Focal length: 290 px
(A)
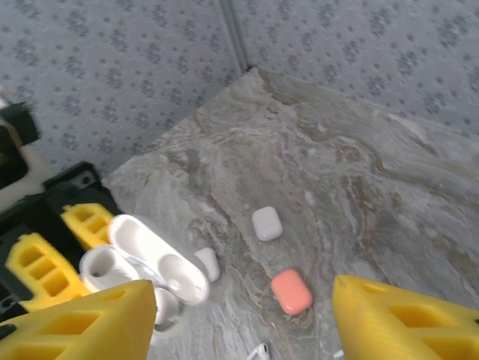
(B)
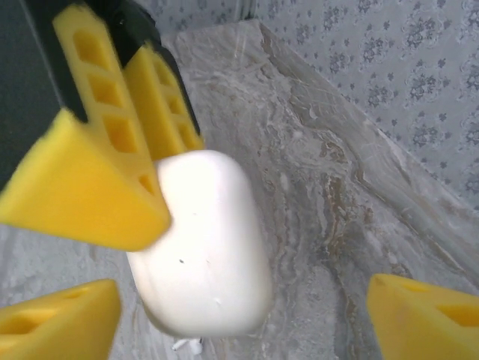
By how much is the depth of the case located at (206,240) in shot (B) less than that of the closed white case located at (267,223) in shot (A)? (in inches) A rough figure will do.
16 inches.
